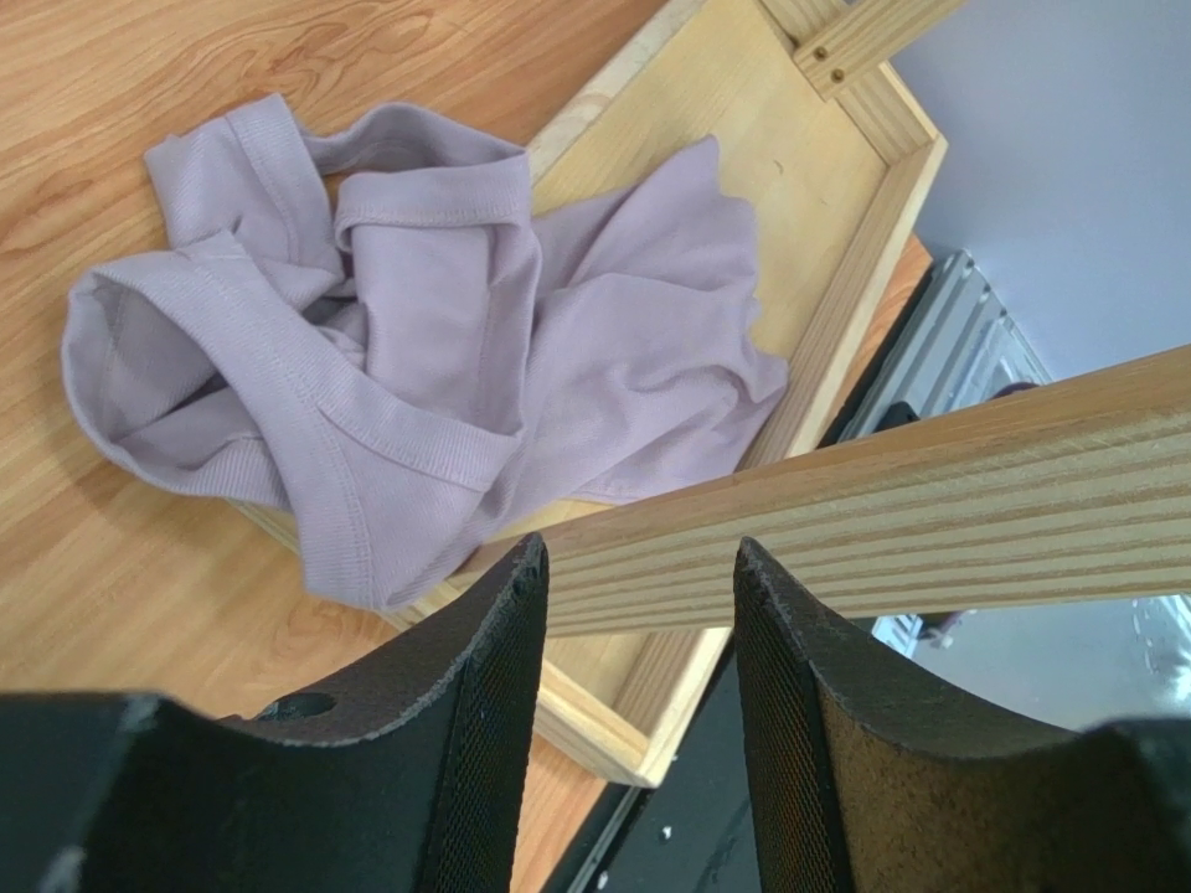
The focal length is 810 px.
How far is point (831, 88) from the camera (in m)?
0.647
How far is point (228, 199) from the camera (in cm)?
34.2
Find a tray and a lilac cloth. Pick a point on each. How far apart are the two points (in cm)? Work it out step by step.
Tray: pixel (762, 72), depth: about 61.8 cm
Lilac cloth: pixel (410, 364), depth: about 34.1 cm
Gap across the image: about 31.9 cm
Depth gap = 61.8 - 34.1 = 27.7 cm
Distance = sqrt(gap across the image^2 + depth gap^2) = sqrt(31.9^2 + 27.7^2) = 42.2 cm
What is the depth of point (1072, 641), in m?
0.700
